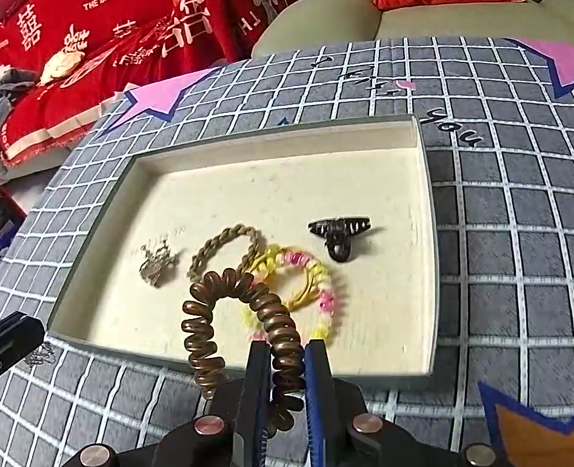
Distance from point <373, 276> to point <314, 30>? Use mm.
Straight line: 632 mm.
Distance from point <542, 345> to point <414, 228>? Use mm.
Straight line: 122 mm.
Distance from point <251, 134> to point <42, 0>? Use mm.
Straight line: 2047 mm.
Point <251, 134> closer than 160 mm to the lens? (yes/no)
No.
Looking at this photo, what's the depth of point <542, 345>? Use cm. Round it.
18 cm from the camera.
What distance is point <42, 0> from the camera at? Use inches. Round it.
Looks like 55 in.
